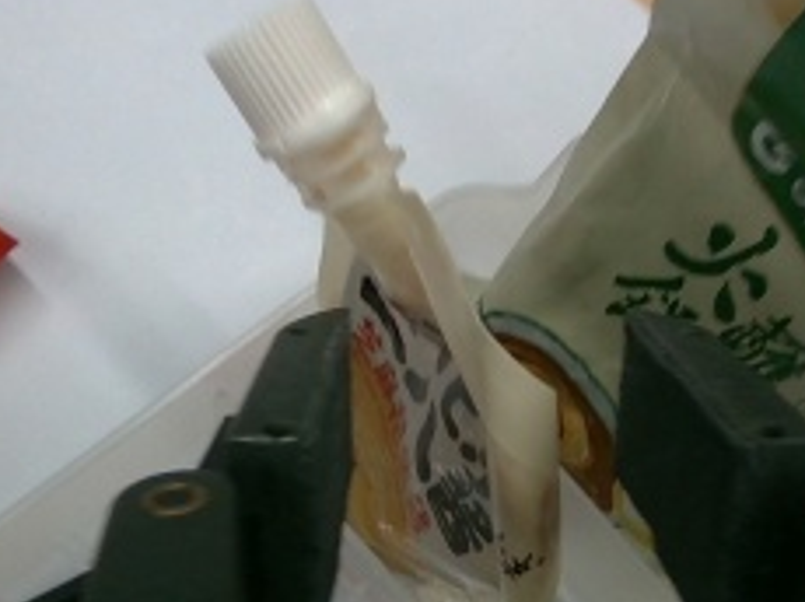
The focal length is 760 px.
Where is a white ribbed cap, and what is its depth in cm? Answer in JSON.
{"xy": [295, 85], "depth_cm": 9.8}
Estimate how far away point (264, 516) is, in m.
0.07
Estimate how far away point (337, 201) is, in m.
0.09
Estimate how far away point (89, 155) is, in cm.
26.5
